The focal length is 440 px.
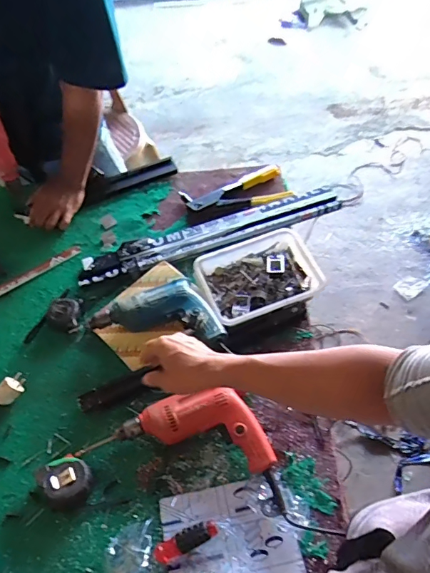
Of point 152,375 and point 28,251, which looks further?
point 28,251

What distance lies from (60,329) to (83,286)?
10.5 centimetres

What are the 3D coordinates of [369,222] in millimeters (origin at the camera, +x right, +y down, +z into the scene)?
(682, -265, 1992)

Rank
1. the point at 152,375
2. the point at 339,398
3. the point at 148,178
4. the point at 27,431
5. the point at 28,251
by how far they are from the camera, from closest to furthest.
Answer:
1. the point at 339,398
2. the point at 152,375
3. the point at 27,431
4. the point at 28,251
5. the point at 148,178

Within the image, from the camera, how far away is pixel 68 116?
36.28 inches

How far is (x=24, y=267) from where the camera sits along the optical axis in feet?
3.21

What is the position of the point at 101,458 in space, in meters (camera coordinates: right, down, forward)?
(-0.194, 0.297, 0.709)

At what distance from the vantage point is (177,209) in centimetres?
105.6

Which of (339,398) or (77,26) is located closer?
(339,398)

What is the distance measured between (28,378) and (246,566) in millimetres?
509

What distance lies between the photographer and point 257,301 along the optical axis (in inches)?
33.79

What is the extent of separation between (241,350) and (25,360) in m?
0.42

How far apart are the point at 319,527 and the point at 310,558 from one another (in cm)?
4.7

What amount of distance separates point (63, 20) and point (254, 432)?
0.73 metres

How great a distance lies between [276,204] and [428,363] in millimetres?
707

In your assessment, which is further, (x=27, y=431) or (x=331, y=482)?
(x=27, y=431)

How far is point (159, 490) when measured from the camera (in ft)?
2.21

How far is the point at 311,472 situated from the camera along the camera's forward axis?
2.216ft

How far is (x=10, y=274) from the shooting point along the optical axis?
3.156 ft

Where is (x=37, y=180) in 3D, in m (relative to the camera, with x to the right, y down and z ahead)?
(-0.448, -0.253, 1.141)

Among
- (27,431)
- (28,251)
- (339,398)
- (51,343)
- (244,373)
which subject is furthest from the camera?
(28,251)

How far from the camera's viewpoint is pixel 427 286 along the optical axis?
1.72 m

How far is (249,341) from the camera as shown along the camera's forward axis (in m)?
0.81
